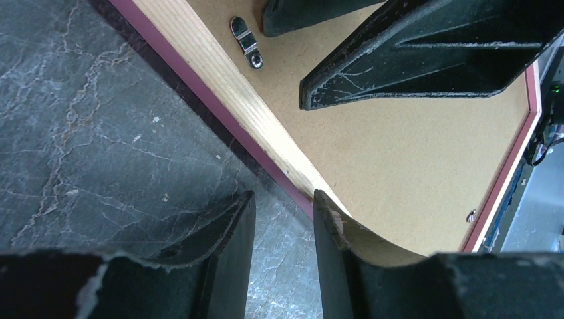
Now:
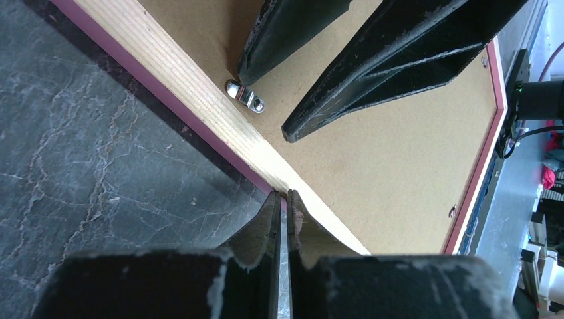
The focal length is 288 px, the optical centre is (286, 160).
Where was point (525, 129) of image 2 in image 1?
[561, 135]
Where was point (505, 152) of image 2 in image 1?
[534, 159]
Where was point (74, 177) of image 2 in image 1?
[24, 167]
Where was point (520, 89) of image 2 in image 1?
[556, 90]
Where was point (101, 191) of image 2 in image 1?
[56, 183]
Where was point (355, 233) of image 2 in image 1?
hidden
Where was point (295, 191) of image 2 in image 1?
moved
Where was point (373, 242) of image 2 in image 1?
hidden
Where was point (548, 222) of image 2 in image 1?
out of view
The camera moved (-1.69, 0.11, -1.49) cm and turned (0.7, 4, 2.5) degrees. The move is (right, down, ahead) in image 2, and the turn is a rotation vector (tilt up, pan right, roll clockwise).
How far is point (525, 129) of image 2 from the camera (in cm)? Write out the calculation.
In image 1: (561, 135)
Lens distortion: small
Corrected for the turn = (561, 135) rotated by (-0.7, -4, -2.5) degrees = (523, 129)
Disparity in x = 523 - 525 = -2 px, too small to triangulate
Depth ≈ 53.2 cm
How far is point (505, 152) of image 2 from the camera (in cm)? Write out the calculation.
In image 1: (534, 159)
Lens distortion: small
Corrected for the turn = (534, 159) rotated by (-0.7, -4, -2.5) degrees = (501, 153)
Disparity in x = 501 - 505 = -4 px, too small to triangulate
Depth ≈ 49.0 cm
